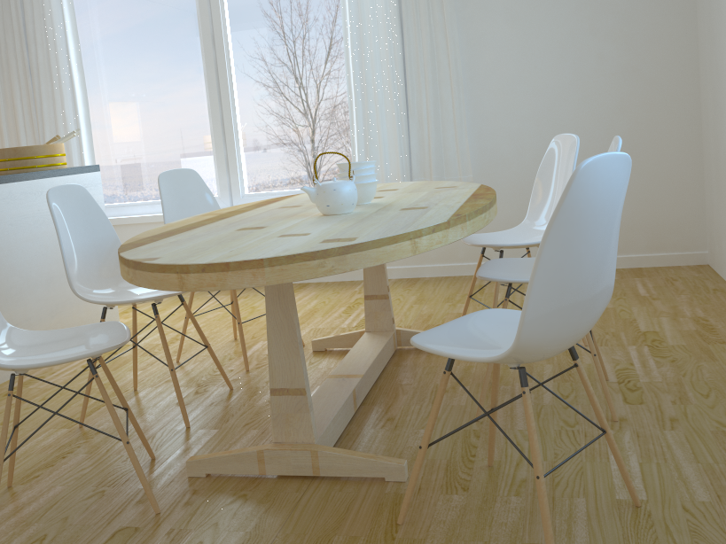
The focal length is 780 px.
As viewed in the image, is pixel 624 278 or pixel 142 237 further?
pixel 624 278

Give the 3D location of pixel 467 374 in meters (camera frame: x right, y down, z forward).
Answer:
(0.41, 0.40, 3.16)

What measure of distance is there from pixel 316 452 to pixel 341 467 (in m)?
0.09

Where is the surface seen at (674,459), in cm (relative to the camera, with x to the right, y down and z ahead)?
(87, 52, 226)

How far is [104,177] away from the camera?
5711mm

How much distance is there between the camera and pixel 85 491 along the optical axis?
2397 mm

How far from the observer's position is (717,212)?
14.4ft

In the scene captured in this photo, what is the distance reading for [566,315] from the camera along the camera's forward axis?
5.70ft

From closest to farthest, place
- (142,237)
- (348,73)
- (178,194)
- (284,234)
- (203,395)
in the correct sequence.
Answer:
(284,234)
(142,237)
(203,395)
(178,194)
(348,73)

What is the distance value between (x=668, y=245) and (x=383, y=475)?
321 cm

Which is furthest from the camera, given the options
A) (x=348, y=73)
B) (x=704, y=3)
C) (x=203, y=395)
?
(x=348, y=73)

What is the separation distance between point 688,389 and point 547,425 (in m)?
0.58

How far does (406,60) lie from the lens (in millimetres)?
4873

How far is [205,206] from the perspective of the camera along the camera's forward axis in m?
3.85

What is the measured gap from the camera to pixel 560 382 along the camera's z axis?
2.97 metres

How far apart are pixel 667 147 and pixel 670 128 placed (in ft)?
0.37

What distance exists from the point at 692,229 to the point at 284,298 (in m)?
3.35

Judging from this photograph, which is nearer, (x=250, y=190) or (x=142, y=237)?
(x=142, y=237)

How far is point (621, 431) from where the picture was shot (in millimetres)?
2479

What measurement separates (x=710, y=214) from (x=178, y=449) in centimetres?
341

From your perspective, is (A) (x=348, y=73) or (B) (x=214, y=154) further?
(B) (x=214, y=154)

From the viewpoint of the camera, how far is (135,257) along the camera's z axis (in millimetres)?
2032

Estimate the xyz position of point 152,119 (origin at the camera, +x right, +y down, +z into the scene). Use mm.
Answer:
(-1514, -1096, 5537)
